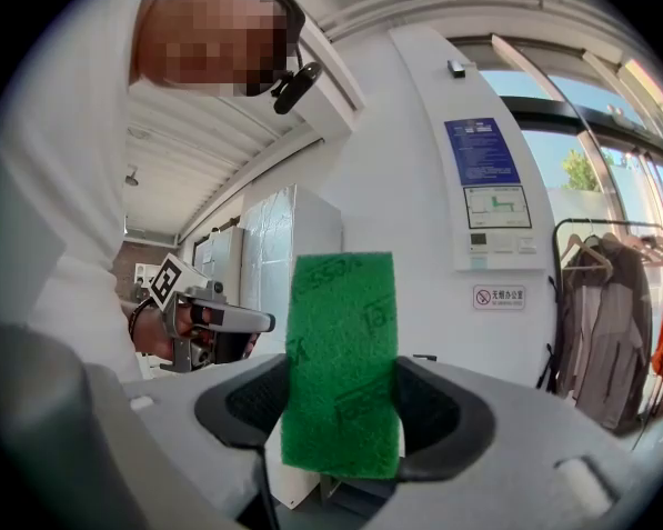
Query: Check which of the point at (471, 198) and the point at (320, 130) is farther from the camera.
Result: The point at (320, 130)
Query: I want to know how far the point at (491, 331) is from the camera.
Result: Roughly 20.4 inches
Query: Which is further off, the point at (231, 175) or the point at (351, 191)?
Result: The point at (231, 175)
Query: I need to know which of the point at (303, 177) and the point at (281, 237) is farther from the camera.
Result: The point at (303, 177)
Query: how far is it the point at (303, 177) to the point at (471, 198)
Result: Roughly 47.0 inches
